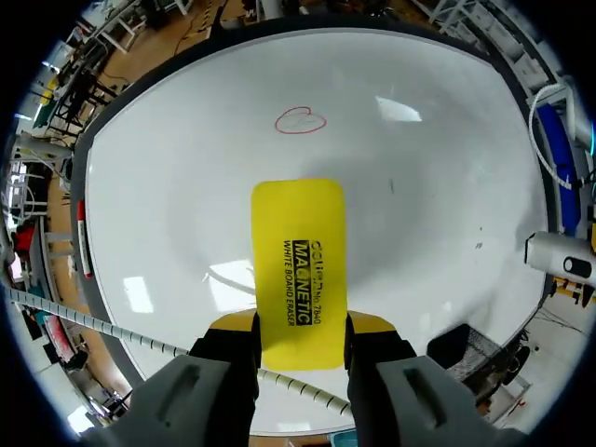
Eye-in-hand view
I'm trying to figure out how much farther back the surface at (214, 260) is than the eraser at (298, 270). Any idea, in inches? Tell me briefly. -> The gap is 3.4 inches.
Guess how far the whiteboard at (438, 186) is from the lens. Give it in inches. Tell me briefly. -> I'd say 6.5 inches.
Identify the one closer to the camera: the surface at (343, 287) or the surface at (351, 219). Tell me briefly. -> The surface at (343, 287), it seems.
